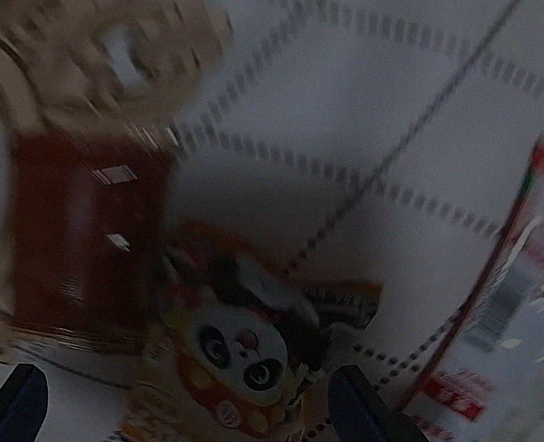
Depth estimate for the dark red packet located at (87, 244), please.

The dark red packet located at (87, 244) sits about 6 inches away.

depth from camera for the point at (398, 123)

5 inches, roughly.

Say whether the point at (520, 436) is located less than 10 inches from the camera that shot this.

Yes

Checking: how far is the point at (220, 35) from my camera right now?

Estimated at 5 inches.

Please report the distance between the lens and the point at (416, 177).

5 inches.

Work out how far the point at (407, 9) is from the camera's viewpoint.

The depth is 5 inches.

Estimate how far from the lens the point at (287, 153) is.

It's 6 inches away.

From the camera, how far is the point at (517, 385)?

Depth: 5 inches.

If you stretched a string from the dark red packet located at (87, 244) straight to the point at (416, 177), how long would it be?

It's about 5 inches.

